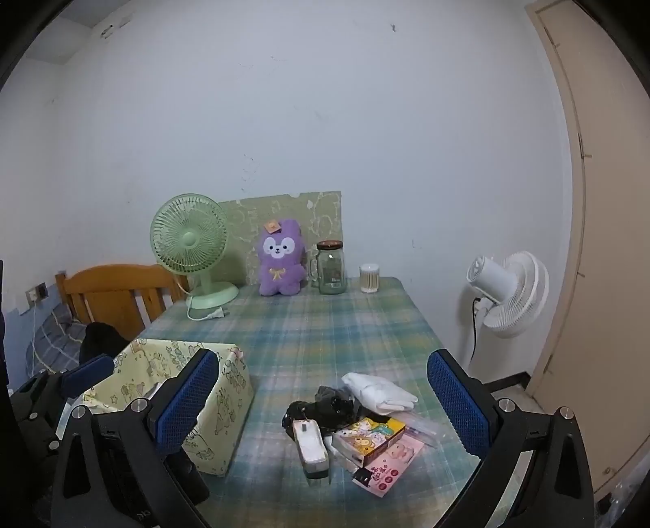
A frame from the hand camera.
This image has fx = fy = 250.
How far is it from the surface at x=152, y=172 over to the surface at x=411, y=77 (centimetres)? 95.4
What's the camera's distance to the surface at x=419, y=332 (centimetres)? 49.1
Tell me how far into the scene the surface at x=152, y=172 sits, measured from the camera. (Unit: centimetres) 68.9
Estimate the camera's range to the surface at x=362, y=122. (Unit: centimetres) 65.2
